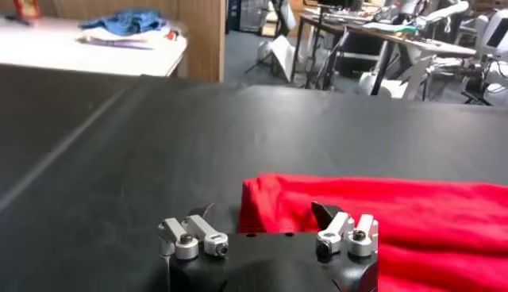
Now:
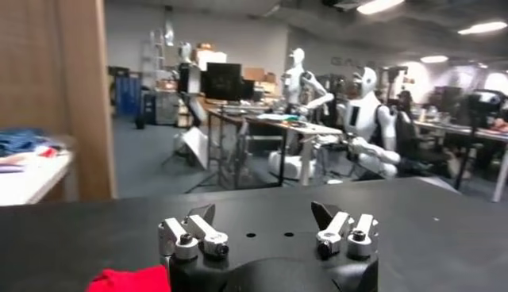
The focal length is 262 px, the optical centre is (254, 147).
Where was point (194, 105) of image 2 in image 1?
[284, 9]
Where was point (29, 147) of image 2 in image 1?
[156, 27]
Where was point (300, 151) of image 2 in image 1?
[400, 75]
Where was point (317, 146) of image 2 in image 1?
[430, 69]
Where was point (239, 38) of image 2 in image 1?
out of view
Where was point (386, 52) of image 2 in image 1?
out of view
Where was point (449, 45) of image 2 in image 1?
out of view
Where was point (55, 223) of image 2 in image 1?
[199, 95]
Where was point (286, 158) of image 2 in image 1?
[383, 80]
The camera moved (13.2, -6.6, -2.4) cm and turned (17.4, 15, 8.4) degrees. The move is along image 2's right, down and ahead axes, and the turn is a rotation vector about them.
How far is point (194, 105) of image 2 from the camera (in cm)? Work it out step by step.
Match in image 1: (284, 9)
Lens distortion: small
Corrected for the turn = (284, 9) rotated by (-17.4, -15, -8.4) degrees = (202, 100)
Disparity in x = 202 - 194 = 8 px, too small to triangulate
Depth ≈ 371.4 cm
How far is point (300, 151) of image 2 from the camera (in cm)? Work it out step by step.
Match in image 1: (400, 75)
Lens distortion: small
Corrected for the turn = (400, 75) rotated by (-17.4, -15, -8.4) degrees = (311, 146)
Disparity in x = 311 - 300 = 11 px
Pixels from centre = 311 - 254 = 57 px
Depth = (focal length × move right - pixels from centre × move ahead) / disparity = (262 × 13.2 - 57 × (-2.4)) / 11 = (3458.4 - (-136.8)) / 11 = 3595.2 / 11 = 326.8 cm
